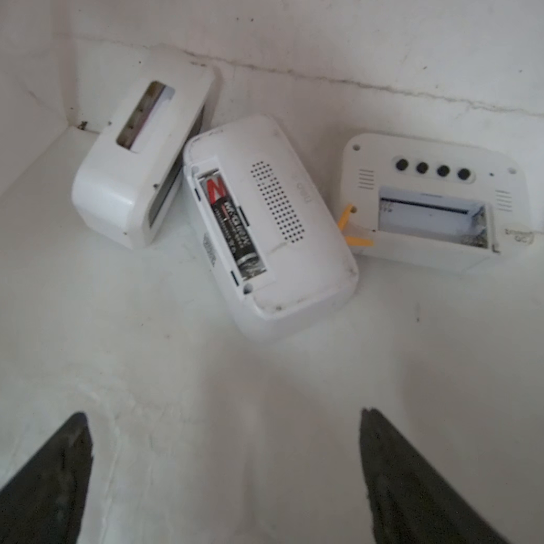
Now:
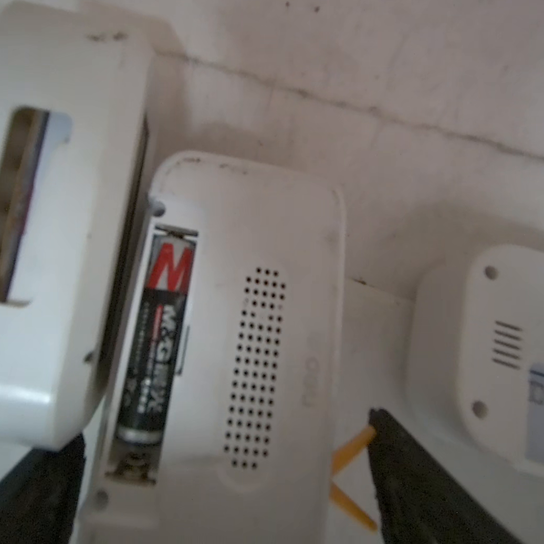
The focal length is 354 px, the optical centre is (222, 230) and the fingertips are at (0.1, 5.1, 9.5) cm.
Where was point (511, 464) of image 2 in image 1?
[369, 232]
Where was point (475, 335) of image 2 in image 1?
[348, 177]
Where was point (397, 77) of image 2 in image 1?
[298, 52]
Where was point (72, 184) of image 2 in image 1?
[168, 114]
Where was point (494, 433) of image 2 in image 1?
[360, 218]
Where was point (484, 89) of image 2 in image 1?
[340, 55]
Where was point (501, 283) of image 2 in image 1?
[362, 151]
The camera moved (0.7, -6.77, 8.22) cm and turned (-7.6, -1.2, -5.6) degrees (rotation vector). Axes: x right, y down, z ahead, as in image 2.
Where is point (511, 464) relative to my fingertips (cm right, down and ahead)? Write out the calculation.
Same point in image 1: (369, 232)
Lens distortion: small
Corrected for the turn = (369, 232) rotated by (7.6, 1.2, 5.6) degrees = (380, 200)
Shift in y = 200 − 464 = -264 px
Pixels from centre = 200 − 230 = -30 px
Depth = (focal length × move down − pixels from centre × move ahead) ÷ shift = (354 × (-6.77) − (-30) × 8.22) ÷ (-264) = (-2396.58 − (-246.6)) ÷ (-264) = -2149.98 ÷ (-264) = 8.1 cm
Right of the camera ≈ 6.7 cm
Down from the camera ≈ 5.1 cm
From the fingertips = (right, down, depth) − fingertips = (6.7, 5.1, 8.1) − (0.1, 5.1, 9.5) = (6.6, 0.0, -1.4) cm
Would closing now pinch that exact spot? no
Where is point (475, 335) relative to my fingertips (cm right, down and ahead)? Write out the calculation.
Same point in image 1: (348, 177)
Lens distortion: small
Corrected for the turn = (348, 177) rotated by (7.6, 1.2, 5.6) degrees = (367, 141)
Shift in y = 141 − 335 = -194 px
Pixels from centre = 141 − 230 = -89 px
Depth = (focal length × move down − pixels from centre × move ahead) ÷ shift = (354 × (-6.77) − (-89) × 8.22) ÷ (-194) = (-2396.58 − (-731.58)) ÷ (-194) = -1665 ÷ (-194) = 8.6 cm
Right of the camera ≈ 6.2 cm
Down from the camera ≈ 2.4 cm
From the fingertips = (right, down, depth) − fingertips = (6.2, 2.4, 8.6) − (0.1, 5.1, 9.5) = (6.1, -2.7, -0.9) cm
Would closing now pinch that exact spot? no
